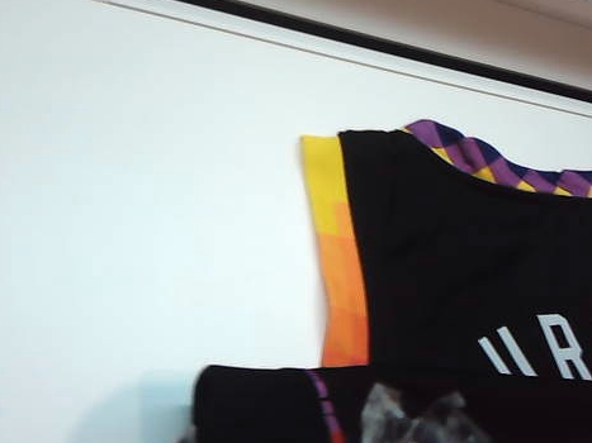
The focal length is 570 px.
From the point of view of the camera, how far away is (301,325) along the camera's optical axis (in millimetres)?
248

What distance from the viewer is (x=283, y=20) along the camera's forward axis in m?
0.353

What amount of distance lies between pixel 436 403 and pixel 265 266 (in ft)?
0.310

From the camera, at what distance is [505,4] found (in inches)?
17.77

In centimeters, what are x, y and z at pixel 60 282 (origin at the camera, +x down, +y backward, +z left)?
(2.4, -22.7, 9.0)

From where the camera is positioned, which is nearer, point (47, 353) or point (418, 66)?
point (47, 353)

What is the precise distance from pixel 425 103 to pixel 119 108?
0.596 ft

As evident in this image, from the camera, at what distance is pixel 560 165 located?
0.367 m

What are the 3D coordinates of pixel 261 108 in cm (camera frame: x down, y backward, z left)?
(-6.1, -30.9, 1.8)

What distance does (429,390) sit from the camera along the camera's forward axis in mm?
242

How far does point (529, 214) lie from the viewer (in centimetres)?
33.0

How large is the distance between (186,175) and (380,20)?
0.636ft

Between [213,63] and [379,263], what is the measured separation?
14.1 cm

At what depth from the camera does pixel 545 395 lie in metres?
0.263

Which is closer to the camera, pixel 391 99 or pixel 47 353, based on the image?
pixel 47 353

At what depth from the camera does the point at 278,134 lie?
303 millimetres

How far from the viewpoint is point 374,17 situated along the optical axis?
0.385 meters

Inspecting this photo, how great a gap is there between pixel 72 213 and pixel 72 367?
65 millimetres

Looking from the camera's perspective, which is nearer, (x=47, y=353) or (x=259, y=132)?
(x=47, y=353)

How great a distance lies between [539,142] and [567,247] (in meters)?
0.081

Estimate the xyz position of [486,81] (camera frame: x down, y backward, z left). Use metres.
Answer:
(-0.096, -0.389, -0.130)
